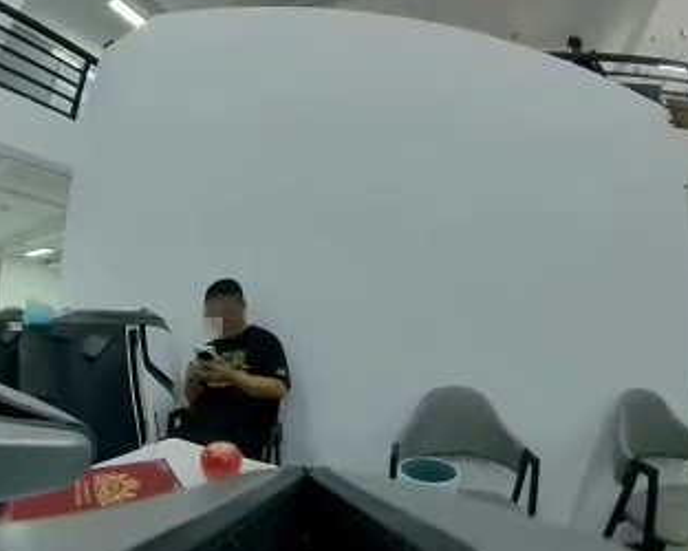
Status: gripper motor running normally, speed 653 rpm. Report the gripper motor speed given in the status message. 653 rpm
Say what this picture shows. A man in a black T-shirt sits against a large white wall looking at a phone, with empty chairs to the right and a few items in the foreground.
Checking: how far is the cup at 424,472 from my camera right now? 0.40 m from the camera.
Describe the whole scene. A seated person in dark clothes holds a phone in front of a tall white wall, with a large dark bin-like object to the left and grey chairs to the right. In the foreground, a red apple and a dark red booklet with a gold emblem rest on a white surface, and a cup with a teal inside is nearby. Black railings are visible in the upper corners.
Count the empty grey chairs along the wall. There are two empty grey chairs.
